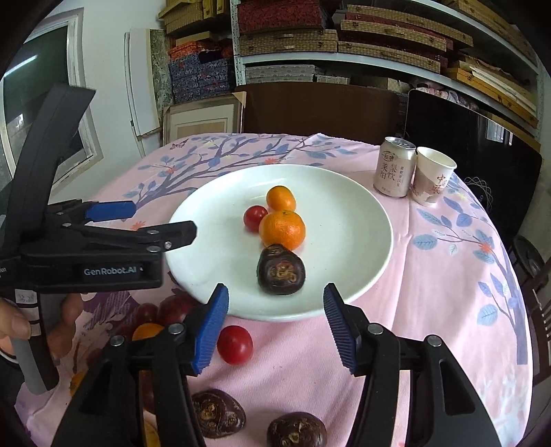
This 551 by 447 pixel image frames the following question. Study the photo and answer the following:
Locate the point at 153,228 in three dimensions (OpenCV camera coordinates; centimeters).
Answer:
(-7.5, -0.3, 11.4)

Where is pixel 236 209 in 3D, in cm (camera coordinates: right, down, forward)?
(-5.6, -3.4, 28.9)

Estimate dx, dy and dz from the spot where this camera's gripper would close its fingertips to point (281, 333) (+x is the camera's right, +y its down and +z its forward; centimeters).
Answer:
(0.3, 4.7, 3.7)

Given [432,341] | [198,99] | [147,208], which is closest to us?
[432,341]

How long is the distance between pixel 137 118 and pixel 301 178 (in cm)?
139.7

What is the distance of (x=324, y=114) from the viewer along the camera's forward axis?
940 millimetres

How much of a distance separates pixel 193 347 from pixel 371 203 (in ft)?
0.82

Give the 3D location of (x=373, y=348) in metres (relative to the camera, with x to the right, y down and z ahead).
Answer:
(0.037, 0.044, 0.067)

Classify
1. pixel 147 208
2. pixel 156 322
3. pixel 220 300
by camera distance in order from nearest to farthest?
pixel 220 300 < pixel 156 322 < pixel 147 208

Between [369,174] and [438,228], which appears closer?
[438,228]

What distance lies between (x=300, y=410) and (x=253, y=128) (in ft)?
4.08

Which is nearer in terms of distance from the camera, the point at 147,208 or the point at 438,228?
the point at 438,228

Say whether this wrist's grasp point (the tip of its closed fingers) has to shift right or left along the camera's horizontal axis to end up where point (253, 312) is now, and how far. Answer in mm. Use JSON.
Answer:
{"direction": "left", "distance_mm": 19}

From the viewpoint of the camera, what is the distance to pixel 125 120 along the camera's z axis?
960 millimetres

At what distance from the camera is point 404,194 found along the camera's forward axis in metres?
0.30

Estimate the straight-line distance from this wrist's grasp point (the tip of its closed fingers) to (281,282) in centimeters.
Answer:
4.5

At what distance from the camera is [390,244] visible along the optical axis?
0.615 ft

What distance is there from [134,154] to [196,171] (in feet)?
3.82

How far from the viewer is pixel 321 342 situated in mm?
158

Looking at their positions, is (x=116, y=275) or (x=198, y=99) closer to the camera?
(x=116, y=275)

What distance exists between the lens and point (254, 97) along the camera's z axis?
1.00 metres

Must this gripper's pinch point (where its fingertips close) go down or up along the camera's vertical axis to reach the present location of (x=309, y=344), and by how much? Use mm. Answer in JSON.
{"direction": "down", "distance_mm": 54}

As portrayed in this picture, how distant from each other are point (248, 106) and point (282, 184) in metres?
0.98

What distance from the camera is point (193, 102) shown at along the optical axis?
108.7 cm

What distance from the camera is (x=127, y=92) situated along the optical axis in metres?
0.87

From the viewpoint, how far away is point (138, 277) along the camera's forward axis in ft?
0.28

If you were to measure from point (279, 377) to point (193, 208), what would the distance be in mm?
224
